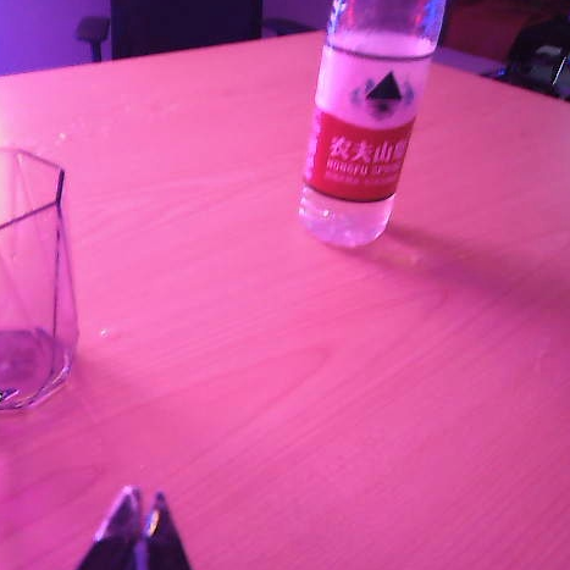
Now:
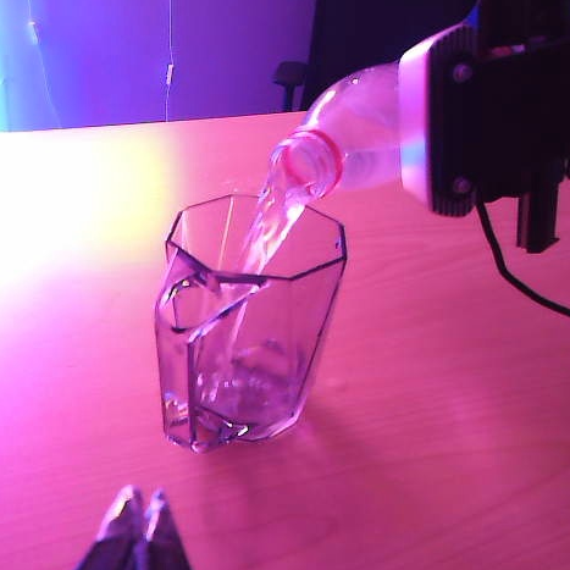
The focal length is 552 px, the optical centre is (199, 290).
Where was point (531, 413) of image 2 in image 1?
[290, 325]
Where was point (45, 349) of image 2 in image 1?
out of view
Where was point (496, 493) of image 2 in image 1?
[255, 405]
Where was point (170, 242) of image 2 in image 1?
out of view
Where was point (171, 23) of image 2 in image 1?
out of view
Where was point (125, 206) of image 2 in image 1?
out of view
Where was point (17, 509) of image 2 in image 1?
out of view
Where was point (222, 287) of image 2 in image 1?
out of view
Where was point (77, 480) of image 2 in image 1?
out of view
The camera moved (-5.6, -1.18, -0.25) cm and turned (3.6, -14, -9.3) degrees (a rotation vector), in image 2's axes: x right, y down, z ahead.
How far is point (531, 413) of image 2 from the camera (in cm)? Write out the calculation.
Match in image 1: (290, 325)
Lens distortion: small
Without the rotation = (290, 325) rotated by (-3.6, 14, 9.3) degrees = (427, 391)
Disparity in x = 427 - 531 = -104 px
Pixels from centre = 427 - 199 = 228 px
Depth = (focal length * move right - pixels from centre * move ahead) / disparity = (552 * (-5.6) - 228 * (-0.25)) / (-104) = (-3091.2 - (-57)) / (-104) = -3034.2 / (-104) = 29.2 cm
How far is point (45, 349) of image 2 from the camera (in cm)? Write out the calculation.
Match in image 1: out of view, so can't triangulate
Depth ≈ 33.5 cm
